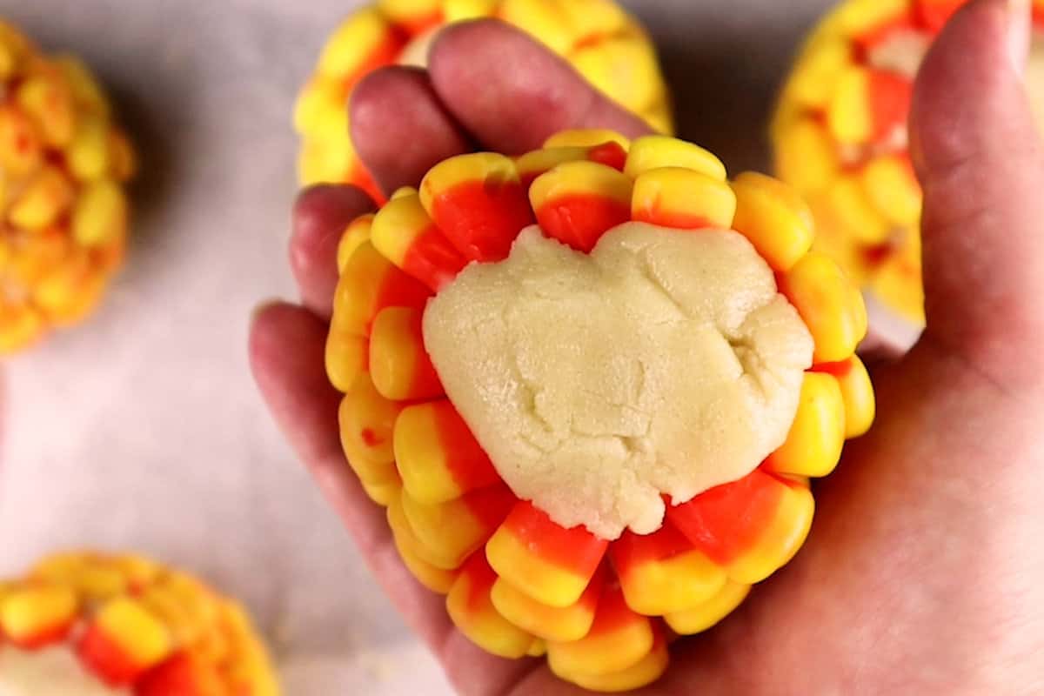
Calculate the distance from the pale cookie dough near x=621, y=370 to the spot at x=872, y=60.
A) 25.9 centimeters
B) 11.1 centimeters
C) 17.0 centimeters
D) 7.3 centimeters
B)
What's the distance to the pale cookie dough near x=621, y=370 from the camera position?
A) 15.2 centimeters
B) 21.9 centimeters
B)
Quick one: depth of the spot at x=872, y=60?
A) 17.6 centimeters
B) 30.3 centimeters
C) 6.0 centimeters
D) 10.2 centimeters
B)
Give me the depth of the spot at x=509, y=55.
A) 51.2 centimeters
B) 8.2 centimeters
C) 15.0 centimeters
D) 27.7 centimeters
D)
